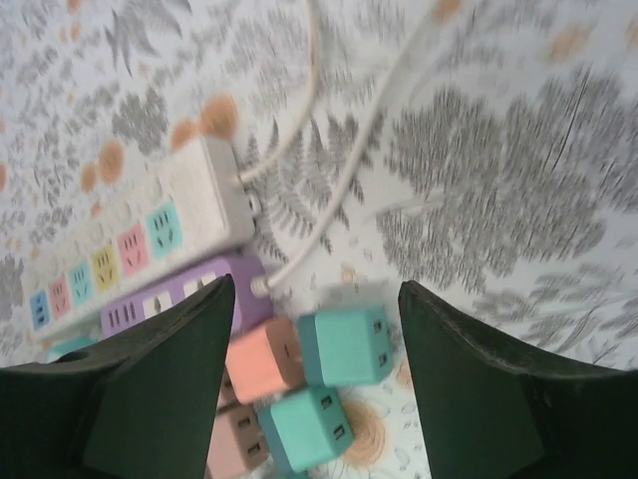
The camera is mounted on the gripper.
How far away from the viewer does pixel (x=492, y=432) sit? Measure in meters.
About 0.069 m from the camera.

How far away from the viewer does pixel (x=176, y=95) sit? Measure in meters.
About 0.328 m from the camera.

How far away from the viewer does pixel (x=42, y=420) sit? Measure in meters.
About 0.052 m from the camera.

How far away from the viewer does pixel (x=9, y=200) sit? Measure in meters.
About 0.500 m from the camera.

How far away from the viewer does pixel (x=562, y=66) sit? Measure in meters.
About 0.182 m from the camera.

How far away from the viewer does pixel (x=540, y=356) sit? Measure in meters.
About 0.076 m from the camera.

